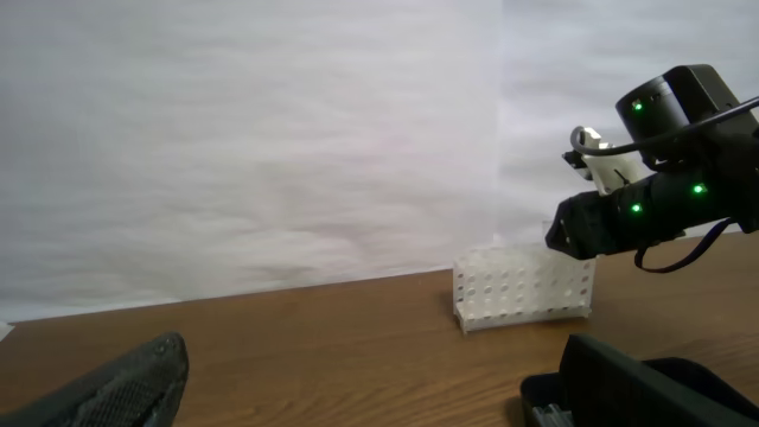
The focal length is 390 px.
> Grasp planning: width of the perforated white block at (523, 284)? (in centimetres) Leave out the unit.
10.4
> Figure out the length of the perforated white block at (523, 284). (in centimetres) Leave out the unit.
18.9
